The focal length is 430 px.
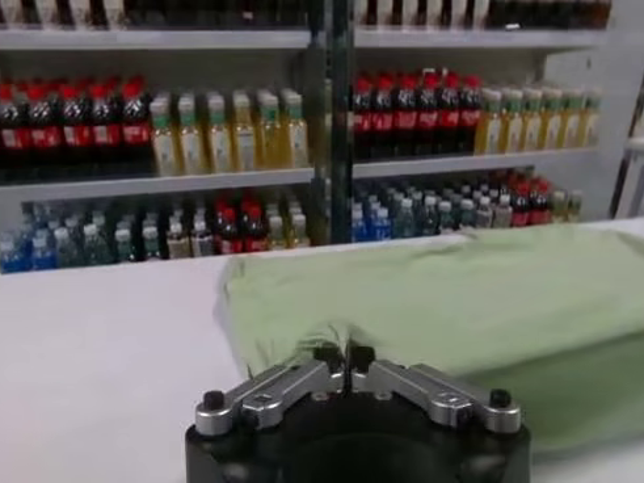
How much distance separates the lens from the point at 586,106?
55.20 inches

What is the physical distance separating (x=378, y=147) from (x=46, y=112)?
87.9cm

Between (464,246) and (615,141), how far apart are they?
47.58 inches

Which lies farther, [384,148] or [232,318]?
[384,148]

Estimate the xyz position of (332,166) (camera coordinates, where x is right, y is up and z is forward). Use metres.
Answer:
(0.027, 0.202, 1.157)

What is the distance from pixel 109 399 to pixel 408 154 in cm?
114.6

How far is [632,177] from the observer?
1.312m

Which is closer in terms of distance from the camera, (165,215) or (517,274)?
(517,274)

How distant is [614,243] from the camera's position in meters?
0.515

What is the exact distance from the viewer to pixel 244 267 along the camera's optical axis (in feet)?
1.628

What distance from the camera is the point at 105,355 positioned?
37.3cm

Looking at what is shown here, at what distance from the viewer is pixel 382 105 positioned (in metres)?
1.242

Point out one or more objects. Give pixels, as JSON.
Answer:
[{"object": "green fabric", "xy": [513, 316]}]

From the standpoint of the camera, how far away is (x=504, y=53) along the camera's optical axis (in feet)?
5.216

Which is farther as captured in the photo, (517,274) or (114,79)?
(114,79)

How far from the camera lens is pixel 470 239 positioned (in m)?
0.560

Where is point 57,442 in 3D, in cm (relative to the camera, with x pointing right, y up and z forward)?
(-18.3, -13.9, 29.2)

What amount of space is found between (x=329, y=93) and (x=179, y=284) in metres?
0.757
